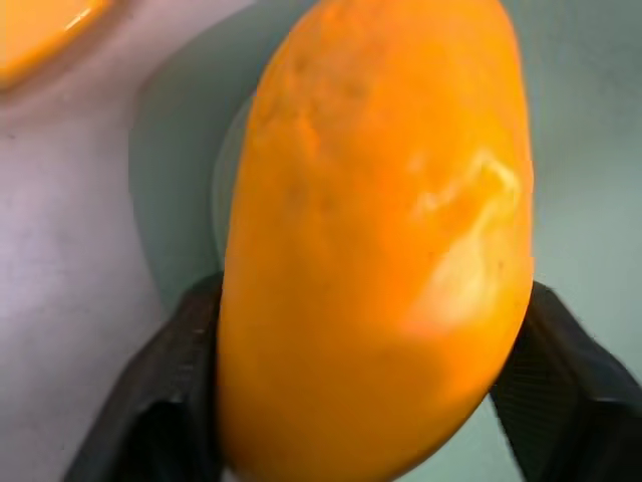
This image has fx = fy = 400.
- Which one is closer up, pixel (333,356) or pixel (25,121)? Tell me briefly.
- The nearer one is pixel (333,356).
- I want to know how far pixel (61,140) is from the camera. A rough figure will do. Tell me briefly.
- Looks like 12 cm.
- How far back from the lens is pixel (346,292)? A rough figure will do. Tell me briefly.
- 5 cm or so.
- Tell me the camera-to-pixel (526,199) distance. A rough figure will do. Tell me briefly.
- Roughly 6 cm.
